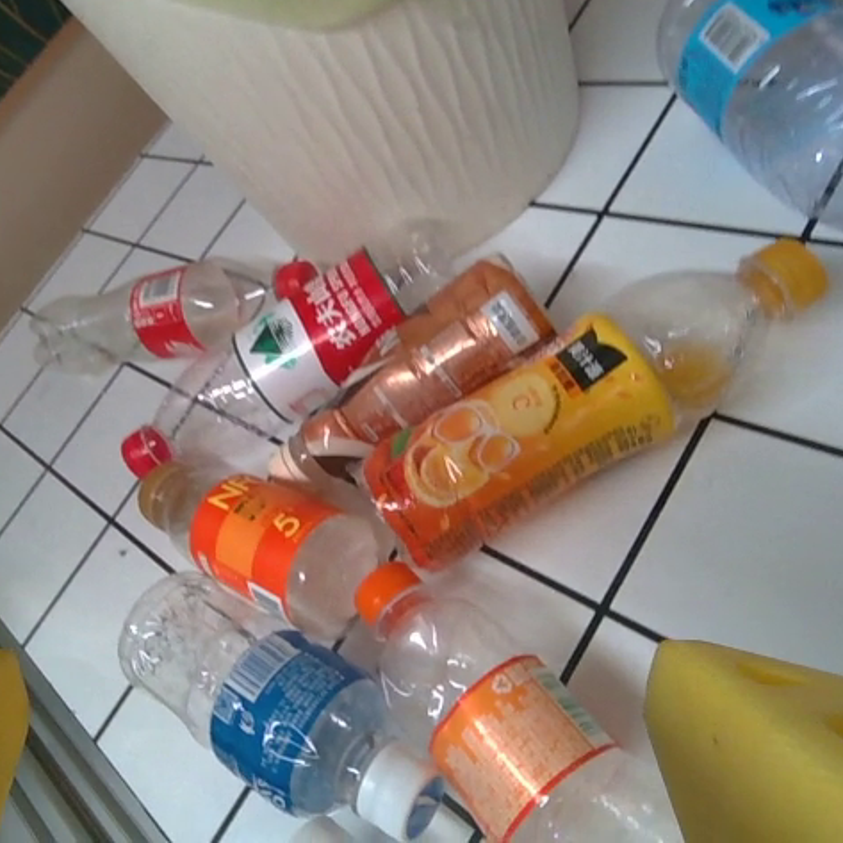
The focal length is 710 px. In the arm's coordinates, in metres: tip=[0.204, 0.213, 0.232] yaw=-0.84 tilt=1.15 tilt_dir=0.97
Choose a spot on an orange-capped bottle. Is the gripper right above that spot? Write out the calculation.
Orange-capped bottle: pixel (498, 719)
Going straight down, the gripper lands at: (627, 833)
Gap right in the picture ≈ -0.025 m
Gap up in the picture ≈ 0.030 m
Picture right, in the arm's axes = (cos(yaw), sin(yaw)) = (cos(-0.84), sin(-0.84)) = (0.667, -0.745)
Picture up, in the arm's axes = (-sin(yaw), cos(yaw)) = (0.745, 0.667)
Move = gap right × picture right + gap up × picture up = -0.025 × (0.667, -0.745) + 0.030 × (0.745, 0.667) = (0.006, 0.039) m
New position = tip + move = (0.204, 0.213) + (0.006, 0.039) = (0.210, 0.252) m
Length of the move = √(0.006² + 0.039²) = 0.039 m
Lined up (within 0.02 m)? 0.039 ≥ 0.02, so no
